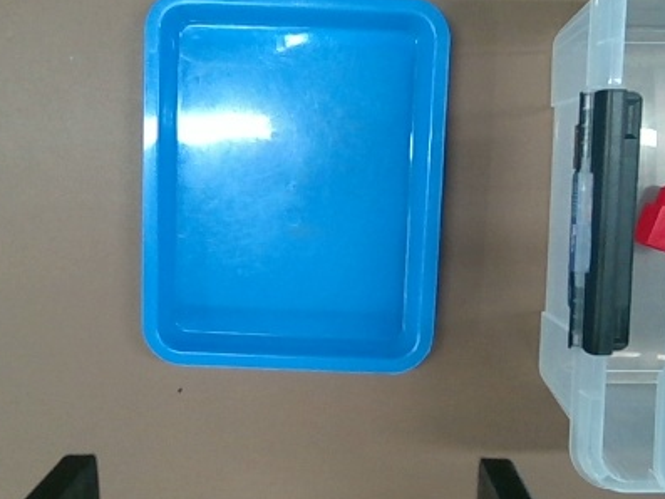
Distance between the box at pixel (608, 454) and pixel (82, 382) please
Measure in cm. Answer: 46.8 cm
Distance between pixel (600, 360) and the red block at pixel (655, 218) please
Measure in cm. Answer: 18.8 cm
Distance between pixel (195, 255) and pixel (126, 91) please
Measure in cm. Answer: 16.2 cm
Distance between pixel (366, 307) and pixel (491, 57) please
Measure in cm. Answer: 25.6 cm
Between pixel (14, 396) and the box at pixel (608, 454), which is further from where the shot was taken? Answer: Pixel (14, 396)
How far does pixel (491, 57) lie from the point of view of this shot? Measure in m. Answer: 0.588 m
